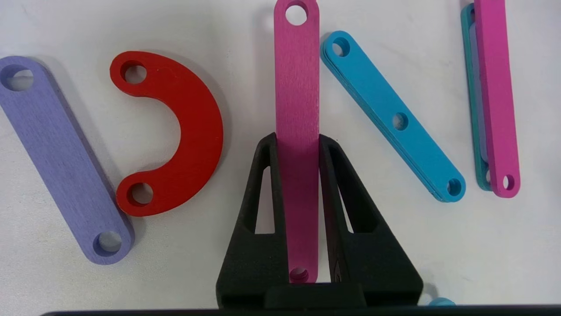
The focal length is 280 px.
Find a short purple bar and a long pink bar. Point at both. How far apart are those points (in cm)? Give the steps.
Short purple bar: pixel (62, 158), depth ≈ 11.2 cm
Long pink bar: pixel (297, 83), depth ≈ 11.6 cm
Difference in the image plane ≈ 9.9 cm
Depth difference = 11.6 - 11.2 = 0.4 cm
Straight-line distance = sqrt(difference in the image plane^2 + depth difference^2) = sqrt(9.9^2 + 0.4^2) = 9.9 cm
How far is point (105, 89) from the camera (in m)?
0.121
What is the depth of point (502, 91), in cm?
17.1
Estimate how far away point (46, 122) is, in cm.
11.1
